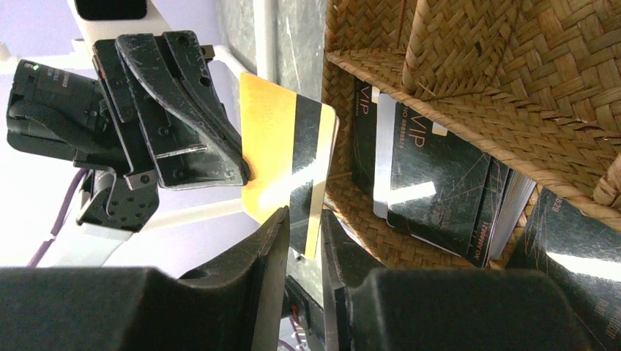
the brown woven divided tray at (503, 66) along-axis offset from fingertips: 0.06 metres
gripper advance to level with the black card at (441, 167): 0.04 metres
